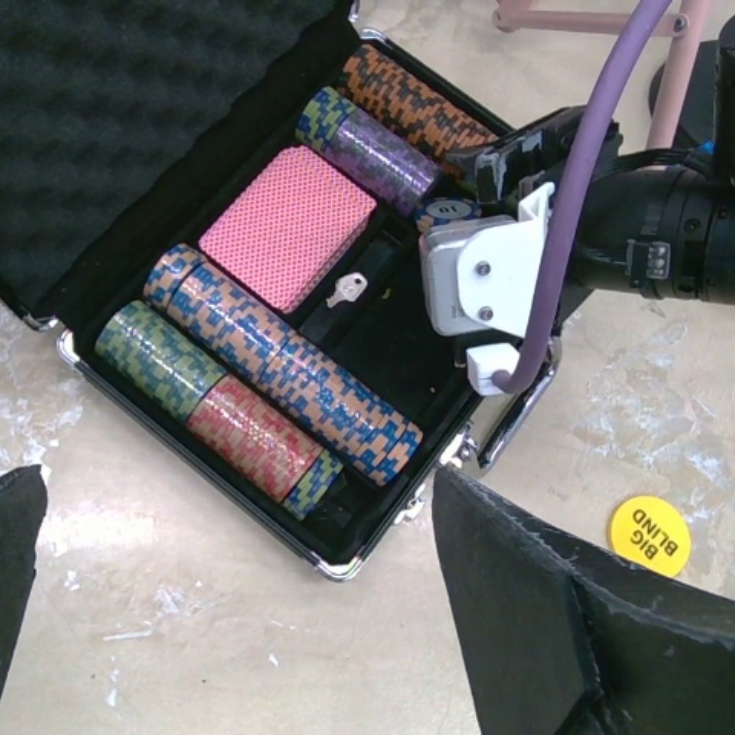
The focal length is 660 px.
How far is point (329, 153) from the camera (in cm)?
41.3
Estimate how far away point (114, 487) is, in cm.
38.2
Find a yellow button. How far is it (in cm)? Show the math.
Pixel: (648, 527)
Opposite edges: (613, 514), (690, 549)
Span in pixels = sqrt((690 - 613)^2 + (549 - 514)^2) = 85 px
Actual span: about 5.1 cm
Distance from the camera = focal length * actual span / span in pixels = 660 * 5.1 / 85 = 39.6 cm
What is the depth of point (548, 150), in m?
0.306
